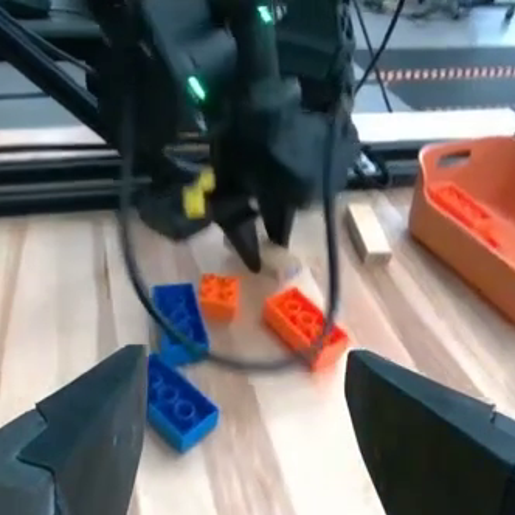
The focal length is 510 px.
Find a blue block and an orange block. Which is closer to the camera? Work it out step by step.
Blue block: at (183, 413), depth: about 32.7 cm
Orange block: at (221, 286), depth: about 41.1 cm
Depths: 32.7 < 41.1
Answer: blue block
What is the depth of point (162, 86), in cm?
26.4
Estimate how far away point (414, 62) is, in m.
3.295
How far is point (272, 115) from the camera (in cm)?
32.3
